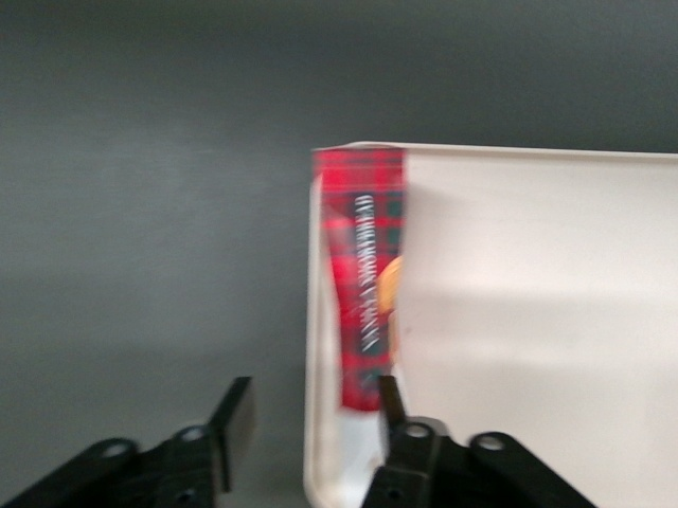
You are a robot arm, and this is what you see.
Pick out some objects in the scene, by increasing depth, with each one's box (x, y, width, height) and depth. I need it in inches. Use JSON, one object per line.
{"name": "red plaid snack packet", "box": [315, 148, 89, 263], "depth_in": 7.6}
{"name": "white plastic tray", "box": [305, 144, 373, 364], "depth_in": 11.7}

